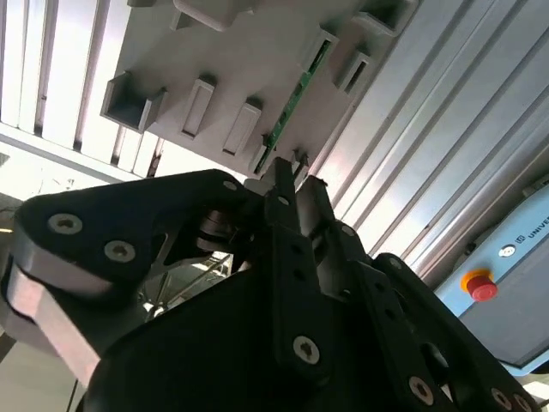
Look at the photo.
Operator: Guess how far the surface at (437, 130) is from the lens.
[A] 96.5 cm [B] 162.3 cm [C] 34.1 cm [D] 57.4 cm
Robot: C
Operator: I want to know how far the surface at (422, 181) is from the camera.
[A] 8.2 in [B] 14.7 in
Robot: B
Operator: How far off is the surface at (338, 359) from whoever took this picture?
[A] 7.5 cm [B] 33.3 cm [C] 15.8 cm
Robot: A
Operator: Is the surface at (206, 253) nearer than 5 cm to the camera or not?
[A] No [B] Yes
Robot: A
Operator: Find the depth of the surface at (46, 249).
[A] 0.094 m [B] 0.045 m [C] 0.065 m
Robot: C
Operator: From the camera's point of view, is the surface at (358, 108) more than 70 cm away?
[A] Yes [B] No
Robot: B
